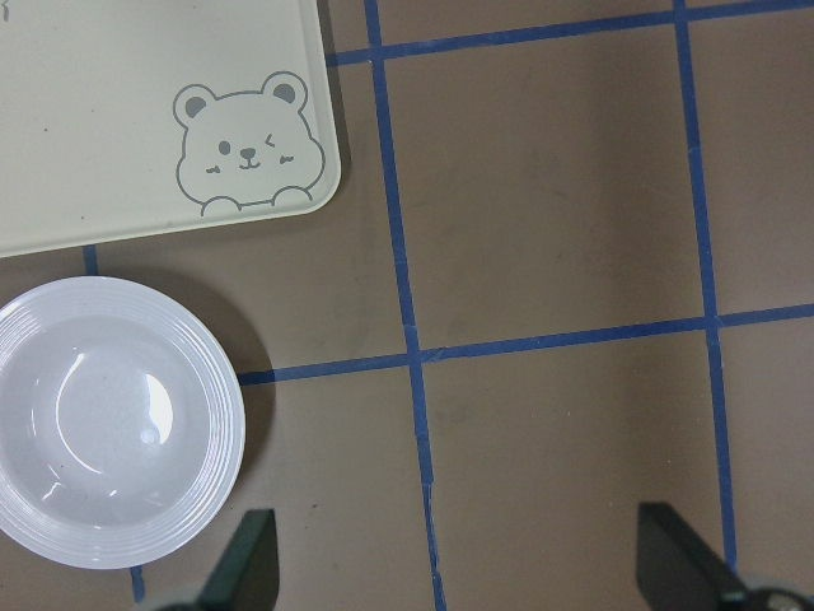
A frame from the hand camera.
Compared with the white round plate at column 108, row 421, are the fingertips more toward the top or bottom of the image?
Bottom.
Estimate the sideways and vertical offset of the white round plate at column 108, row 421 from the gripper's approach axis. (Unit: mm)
Left 254 mm, then down 70 mm.
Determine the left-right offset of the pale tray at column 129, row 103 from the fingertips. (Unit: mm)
Left 231 mm.
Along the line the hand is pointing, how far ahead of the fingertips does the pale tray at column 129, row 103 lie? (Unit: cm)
31.9 cm.
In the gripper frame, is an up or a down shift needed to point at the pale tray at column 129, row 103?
Up.
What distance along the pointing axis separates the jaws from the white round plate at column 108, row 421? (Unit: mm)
306 mm.
